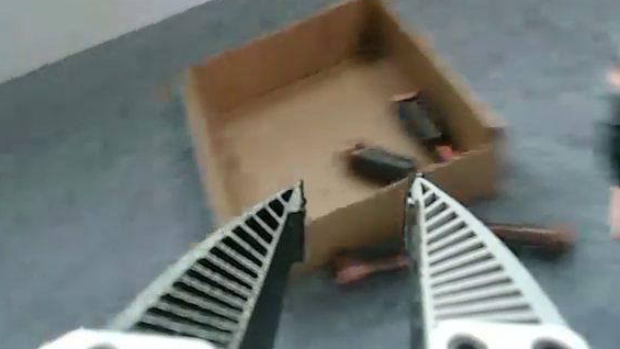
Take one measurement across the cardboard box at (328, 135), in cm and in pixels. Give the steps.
Actual size ~ 15.2 cm
Edge pixels: (205, 187), (460, 81)
Size in pixels = sqrt((460 - 205)**2 + (187 - 81)**2) = 276 px
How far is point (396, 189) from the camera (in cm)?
25.5
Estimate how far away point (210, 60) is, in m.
0.343
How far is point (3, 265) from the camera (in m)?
0.338
